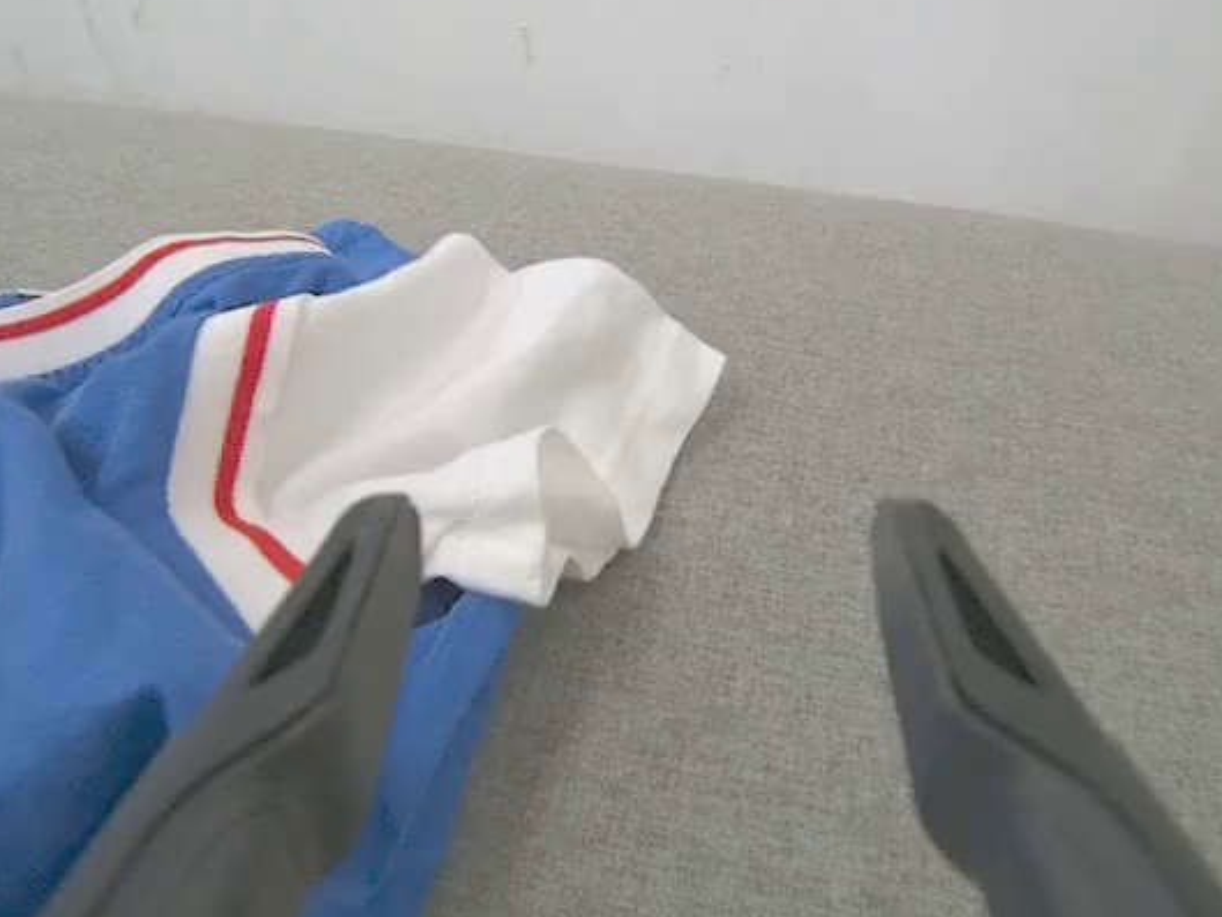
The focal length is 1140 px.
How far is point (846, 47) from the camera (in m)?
0.549
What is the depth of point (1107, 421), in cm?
31.4
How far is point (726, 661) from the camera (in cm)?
23.8
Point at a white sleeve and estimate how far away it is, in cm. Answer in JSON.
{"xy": [486, 391], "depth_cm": 25.9}
